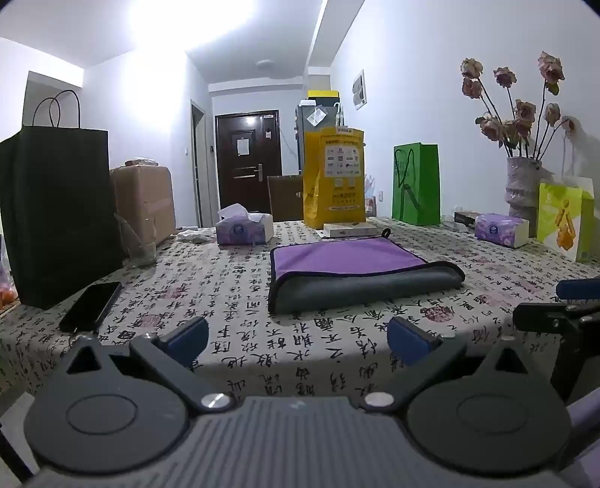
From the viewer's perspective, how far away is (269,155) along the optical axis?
15.672 ft

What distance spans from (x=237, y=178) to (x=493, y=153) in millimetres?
4459

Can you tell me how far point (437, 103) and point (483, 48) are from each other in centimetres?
47.9

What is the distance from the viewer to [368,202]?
7.891 ft

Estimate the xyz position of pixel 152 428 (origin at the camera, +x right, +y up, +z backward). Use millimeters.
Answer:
(-31, -37, -45)

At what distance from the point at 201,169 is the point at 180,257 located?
3.959m

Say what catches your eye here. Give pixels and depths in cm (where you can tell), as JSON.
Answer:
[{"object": "phone", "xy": [92, 306], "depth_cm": 34.3}, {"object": "flower vase", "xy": [521, 188], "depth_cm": 62.0}, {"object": "black paper bag", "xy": [59, 210], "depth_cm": 36.9}, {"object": "glass", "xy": [138, 244]}, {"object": "green bag", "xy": [415, 184], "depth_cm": 83.3}, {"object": "calligraphy-print cloth", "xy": [225, 300], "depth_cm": 39.4}]

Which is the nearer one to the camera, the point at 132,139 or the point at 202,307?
the point at 202,307

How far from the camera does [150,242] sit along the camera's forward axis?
23.22 inches

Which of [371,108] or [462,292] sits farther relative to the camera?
[371,108]

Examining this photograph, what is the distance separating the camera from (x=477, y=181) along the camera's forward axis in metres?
1.014

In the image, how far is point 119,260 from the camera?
55.4 centimetres

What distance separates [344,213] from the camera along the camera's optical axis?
84.6cm

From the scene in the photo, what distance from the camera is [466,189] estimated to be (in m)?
1.108

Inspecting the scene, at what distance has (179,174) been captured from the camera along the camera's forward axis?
3.047 m

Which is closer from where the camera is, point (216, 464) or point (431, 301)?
point (216, 464)

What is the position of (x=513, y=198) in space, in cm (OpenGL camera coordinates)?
(65.5, 16.0, -66.1)

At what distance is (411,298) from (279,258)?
284mm
